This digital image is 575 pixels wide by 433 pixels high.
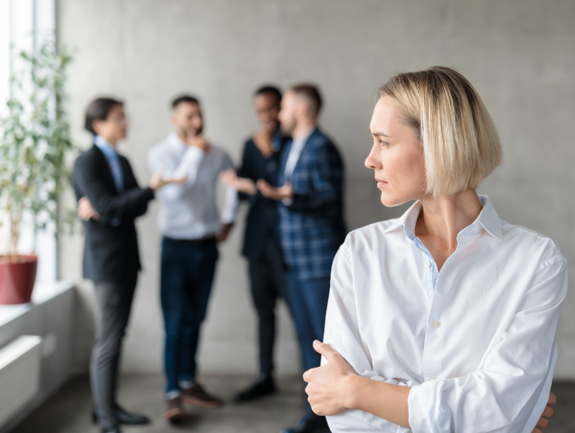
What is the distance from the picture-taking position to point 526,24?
335cm

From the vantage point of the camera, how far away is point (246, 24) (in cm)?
345

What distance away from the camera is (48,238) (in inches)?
140

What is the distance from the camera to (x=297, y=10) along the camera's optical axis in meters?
3.41

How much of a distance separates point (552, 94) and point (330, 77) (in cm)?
155

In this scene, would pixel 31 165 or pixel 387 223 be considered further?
pixel 31 165

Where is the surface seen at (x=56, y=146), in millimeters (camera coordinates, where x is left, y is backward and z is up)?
(1452, -3039, 443)

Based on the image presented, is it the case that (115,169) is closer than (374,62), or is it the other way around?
(115,169)

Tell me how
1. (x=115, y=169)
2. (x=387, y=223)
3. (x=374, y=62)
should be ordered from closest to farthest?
(x=387, y=223)
(x=115, y=169)
(x=374, y=62)

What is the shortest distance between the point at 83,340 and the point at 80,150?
1460 mm

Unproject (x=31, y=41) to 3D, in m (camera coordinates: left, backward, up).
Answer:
(1.77, -3.34, 1.21)

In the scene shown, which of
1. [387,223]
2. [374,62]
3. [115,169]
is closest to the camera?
[387,223]

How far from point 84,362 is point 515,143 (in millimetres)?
3566

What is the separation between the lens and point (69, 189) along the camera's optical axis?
3.54 meters

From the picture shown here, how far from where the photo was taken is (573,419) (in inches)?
117

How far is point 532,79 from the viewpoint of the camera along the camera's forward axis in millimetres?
3381

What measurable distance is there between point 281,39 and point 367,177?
3.80 feet

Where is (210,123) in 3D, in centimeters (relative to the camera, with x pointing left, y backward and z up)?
(56, -353, 68)

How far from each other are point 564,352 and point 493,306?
303 centimetres

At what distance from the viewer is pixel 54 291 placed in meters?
3.36

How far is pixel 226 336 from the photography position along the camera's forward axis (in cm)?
366

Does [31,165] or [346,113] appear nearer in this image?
[31,165]

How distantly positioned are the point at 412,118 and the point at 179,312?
231 cm
